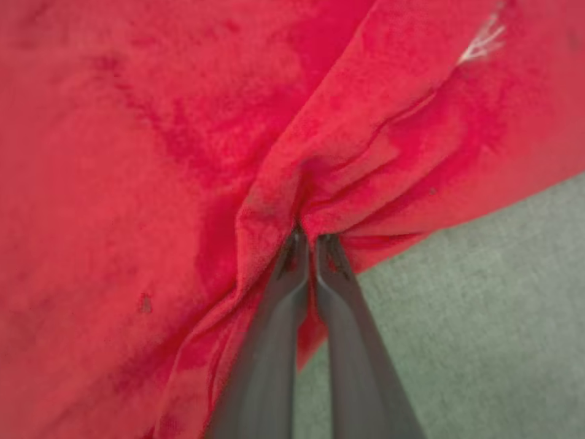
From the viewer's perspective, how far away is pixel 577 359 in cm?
11.1

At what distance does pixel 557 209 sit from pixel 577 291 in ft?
0.116

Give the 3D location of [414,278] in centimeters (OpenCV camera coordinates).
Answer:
(4.3, 2.1, 10.3)

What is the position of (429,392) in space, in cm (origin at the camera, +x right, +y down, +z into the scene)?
(5.0, 6.3, 10.6)

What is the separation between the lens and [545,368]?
0.359 ft

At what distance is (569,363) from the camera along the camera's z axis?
0.110 m

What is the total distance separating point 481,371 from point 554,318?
0.037 m

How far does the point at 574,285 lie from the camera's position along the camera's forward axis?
0.110m

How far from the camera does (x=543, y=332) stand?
10.9cm

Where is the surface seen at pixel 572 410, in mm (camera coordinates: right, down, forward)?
(115, 79, 111)

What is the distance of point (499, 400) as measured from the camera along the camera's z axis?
108 mm

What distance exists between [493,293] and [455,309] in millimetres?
16

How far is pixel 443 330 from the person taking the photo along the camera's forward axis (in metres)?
0.105

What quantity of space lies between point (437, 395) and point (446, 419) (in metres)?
0.011

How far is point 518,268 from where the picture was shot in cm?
10.6

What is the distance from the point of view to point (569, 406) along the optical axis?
0.365 ft
